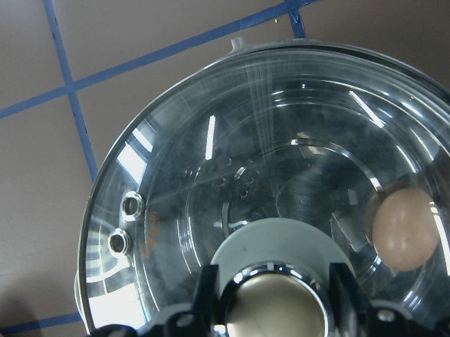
I need the distance from the fingertips to the egg. (in cm) Round it. approx. 12 centimeters
How much farther forward along the gripper's pointing direction is the lid than the fingertips, in cm? Round it. approx. 12 centimeters
My hand camera: how far up or down to the lid from my aim, in cm? Round it. up by 6 centimeters
What direction, left or right, puts the gripper in line with the lid? right
